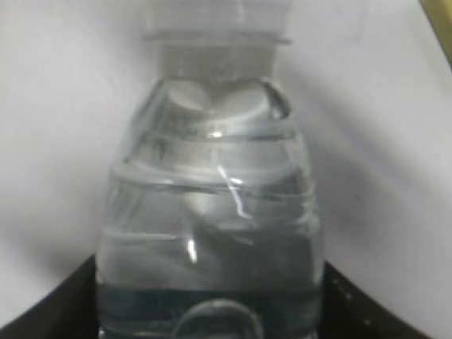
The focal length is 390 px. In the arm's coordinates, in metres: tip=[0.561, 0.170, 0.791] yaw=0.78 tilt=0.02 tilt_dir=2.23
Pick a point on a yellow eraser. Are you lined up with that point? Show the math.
Yellow eraser: at (440, 17)
Going straight down, the gripper lands at: (205, 264)
Gap right in the image ~ 0.063 m
Gap up in the image ~ 0.078 m
Image right, in the arm's axes = (cos(yaw), sin(yaw)) = (cos(0.78), sin(0.78)) = (0.711, 0.703)
Image up, in the arm's axes = (-sin(yaw), cos(yaw)) = (-0.703, 0.711)
Move = gap right * image right + gap up * image up = 0.063 * (0.711, 0.703) + 0.078 * (-0.703, 0.711) = (-0.010, 0.100) m
New position = tip + move = (0.561, 0.170) + (-0.010, 0.100) = (0.551, 0.270) m
Distance to move = sqrt((-0.010)**2 + 0.100**2) = 0.100 m
Lined up (within 0.02 m)? 0.100 >= 0.02, so no
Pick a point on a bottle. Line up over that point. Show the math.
Bottle: at (233, 145)
Going straight down, the gripper lands at: (205, 264)
Gap right in the image ~ 0.007 m
Gap up in the image ~ 0.042 m
Image right, in the arm's axes = (cos(yaw), sin(yaw)) = (cos(0.78), sin(0.78)) = (0.711, 0.703)
Image up, in the arm's axes = (-sin(yaw), cos(yaw)) = (-0.703, 0.711)
Move = gap right * image right + gap up * image up = 0.007 * (0.711, 0.703) + 0.042 * (-0.703, 0.711) = (-0.025, 0.035) m
New position = tip + move = (0.561, 0.170) + (-0.025, 0.035) = (0.536, 0.205) m
Distance to move = sqrt((-0.025)**2 + 0.035**2) = 0.043 m
Lined up before the move (within 0.02 m)? 0.043 >= 0.02, so no
